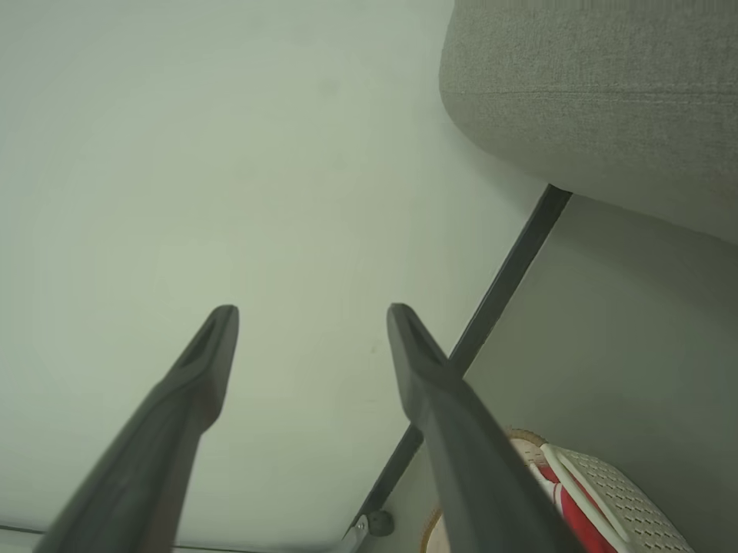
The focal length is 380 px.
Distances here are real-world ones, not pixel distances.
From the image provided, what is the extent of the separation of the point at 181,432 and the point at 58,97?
1.783ft

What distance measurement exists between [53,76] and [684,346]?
788mm

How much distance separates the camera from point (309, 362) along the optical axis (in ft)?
2.222

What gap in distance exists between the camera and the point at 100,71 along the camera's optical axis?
1.381ft

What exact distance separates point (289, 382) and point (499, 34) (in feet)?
1.934

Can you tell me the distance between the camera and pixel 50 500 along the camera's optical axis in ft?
2.238

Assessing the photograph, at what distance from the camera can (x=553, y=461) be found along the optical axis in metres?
0.383

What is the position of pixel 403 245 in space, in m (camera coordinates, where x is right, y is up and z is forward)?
(0.054, 0.049, 0.616)

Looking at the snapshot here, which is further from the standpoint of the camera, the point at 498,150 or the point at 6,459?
the point at 6,459

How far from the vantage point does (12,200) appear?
451 millimetres

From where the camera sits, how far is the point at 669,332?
46.8 cm

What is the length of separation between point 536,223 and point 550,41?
418 mm

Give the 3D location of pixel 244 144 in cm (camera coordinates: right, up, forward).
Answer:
(-16.4, 17.4, 49.5)

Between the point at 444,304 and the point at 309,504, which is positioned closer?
the point at 444,304

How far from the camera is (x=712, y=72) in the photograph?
179 millimetres

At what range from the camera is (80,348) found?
561mm

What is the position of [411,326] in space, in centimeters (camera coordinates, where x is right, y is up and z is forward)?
(1.1, -1.3, 10.0)

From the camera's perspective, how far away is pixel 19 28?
0.383 m

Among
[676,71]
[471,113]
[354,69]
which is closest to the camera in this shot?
[676,71]

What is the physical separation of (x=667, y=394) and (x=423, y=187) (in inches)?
15.65

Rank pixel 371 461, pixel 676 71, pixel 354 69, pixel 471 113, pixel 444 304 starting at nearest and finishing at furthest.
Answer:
pixel 676 71 < pixel 471 113 < pixel 354 69 < pixel 444 304 < pixel 371 461

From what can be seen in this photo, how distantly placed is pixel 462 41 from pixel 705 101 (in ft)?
0.839

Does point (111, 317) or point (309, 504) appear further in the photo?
point (309, 504)
